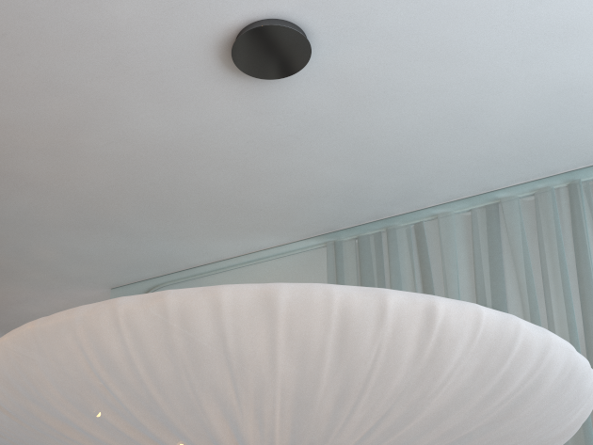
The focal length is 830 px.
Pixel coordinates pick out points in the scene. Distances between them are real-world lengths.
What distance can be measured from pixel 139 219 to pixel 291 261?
676 mm

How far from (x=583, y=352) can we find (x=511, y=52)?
1.04 metres

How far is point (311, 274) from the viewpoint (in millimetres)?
3546

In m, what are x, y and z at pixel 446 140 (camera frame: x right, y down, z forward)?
(0.52, -0.28, 3.04)

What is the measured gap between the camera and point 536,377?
5.11ft

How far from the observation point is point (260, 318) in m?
1.36

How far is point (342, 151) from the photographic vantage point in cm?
308

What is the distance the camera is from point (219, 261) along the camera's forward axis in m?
3.80

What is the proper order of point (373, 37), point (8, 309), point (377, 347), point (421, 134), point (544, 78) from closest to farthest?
point (377, 347) → point (373, 37) → point (544, 78) → point (421, 134) → point (8, 309)

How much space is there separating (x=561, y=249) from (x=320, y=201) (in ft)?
3.01

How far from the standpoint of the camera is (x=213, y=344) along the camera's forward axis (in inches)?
54.1

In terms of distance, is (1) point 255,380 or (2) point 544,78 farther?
(2) point 544,78

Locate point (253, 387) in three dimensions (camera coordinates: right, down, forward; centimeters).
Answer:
(-7, 28, 142)

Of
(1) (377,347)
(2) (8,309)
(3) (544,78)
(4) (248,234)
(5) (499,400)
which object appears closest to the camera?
(1) (377,347)

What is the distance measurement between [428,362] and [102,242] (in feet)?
8.01

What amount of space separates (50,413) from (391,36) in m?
1.56

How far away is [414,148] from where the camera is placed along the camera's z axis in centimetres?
308

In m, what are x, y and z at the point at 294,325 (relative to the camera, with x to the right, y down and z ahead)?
(0.00, 0.17, 1.36)

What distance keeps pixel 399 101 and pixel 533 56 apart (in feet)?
1.39

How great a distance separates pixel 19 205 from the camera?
333cm

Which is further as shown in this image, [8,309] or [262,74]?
[8,309]

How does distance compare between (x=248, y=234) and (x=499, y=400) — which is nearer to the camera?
(x=499, y=400)

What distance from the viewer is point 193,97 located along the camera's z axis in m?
2.78
